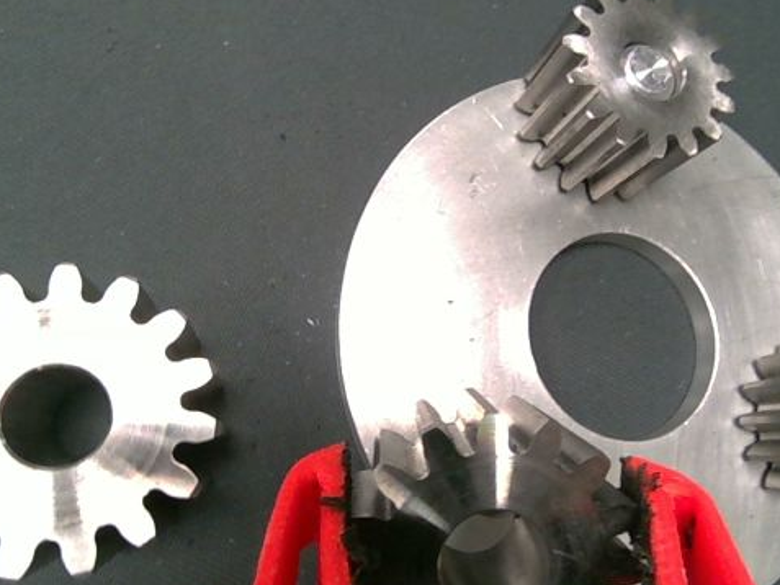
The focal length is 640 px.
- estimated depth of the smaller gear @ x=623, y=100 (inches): 6
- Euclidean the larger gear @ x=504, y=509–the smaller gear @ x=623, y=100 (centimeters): 10
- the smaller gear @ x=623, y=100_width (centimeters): 5
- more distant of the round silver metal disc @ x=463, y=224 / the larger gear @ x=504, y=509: round silver metal disc
